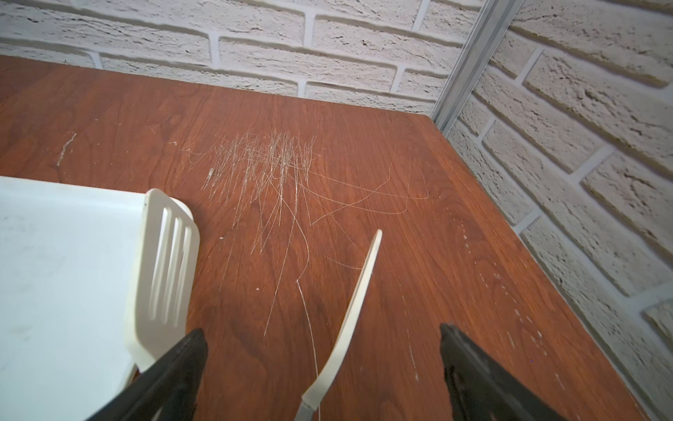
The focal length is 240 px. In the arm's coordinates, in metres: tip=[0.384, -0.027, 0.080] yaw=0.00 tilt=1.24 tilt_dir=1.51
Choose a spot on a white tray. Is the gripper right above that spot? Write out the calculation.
White tray: at (54, 274)
Going straight down, the gripper lands at: (307, 377)
Gap right in the image: about -0.166 m
Gap up in the image: about 0.045 m
Image right, in the arm's axes = (cos(yaw), sin(yaw)) = (cos(0.00), sin(0.00)) = (1.000, 0.000)
Image up, in the arm's axes = (-sin(yaw), cos(yaw)) = (0.000, 1.000)
Move = gap right * image right + gap up * image up = -0.166 * (1.000, 0.000) + 0.045 * (0.000, 1.000) = (-0.166, 0.045) m
Target = tip + move = (0.384, -0.027) + (-0.166, 0.045) = (0.218, 0.018) m
Length of the move = sqrt((-0.166)^2 + 0.045^2) = 0.172 m
Lined up (within 0.02 m)? 0.172 >= 0.02, so no
